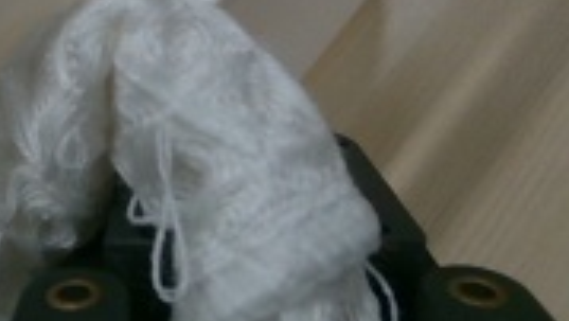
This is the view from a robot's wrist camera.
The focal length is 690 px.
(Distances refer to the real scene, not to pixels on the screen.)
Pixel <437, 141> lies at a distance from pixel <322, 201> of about 127 millimeters.
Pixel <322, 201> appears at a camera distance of 75 millimeters.
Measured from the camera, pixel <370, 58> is 207 millimeters away.
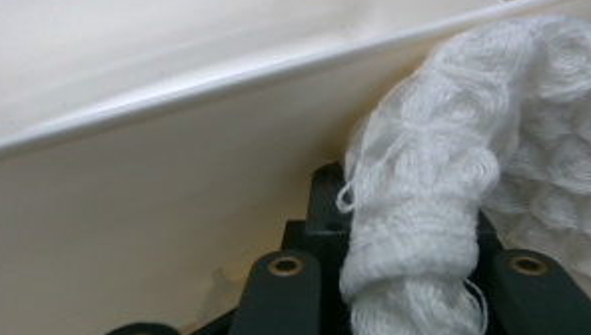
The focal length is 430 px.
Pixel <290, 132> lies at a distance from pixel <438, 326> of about 48 millimeters.
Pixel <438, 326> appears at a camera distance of 62 millimeters.
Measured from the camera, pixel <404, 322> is 64 millimeters away.
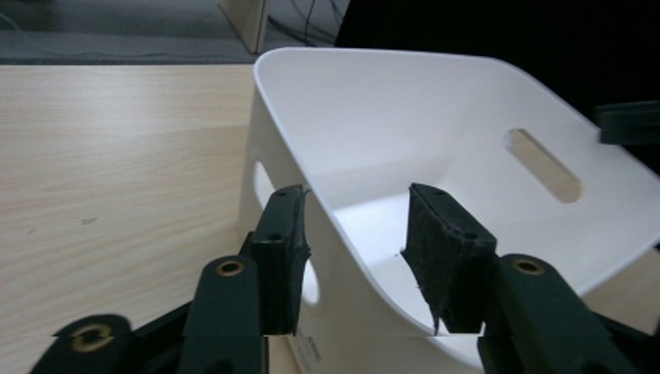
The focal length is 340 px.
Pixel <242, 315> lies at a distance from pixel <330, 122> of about 225 millimeters.
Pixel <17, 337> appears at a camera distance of 191 millimeters.
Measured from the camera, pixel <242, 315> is 56 millimeters away.
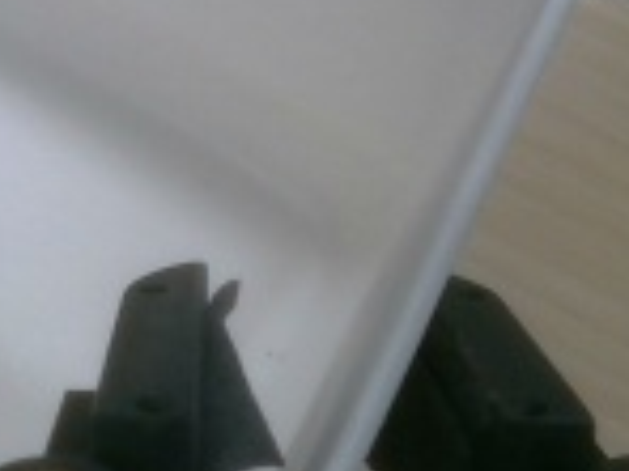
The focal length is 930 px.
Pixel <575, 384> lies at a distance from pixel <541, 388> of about 174 millimeters.
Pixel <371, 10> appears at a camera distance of 214 millimeters.
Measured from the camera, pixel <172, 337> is 86 millimeters away.
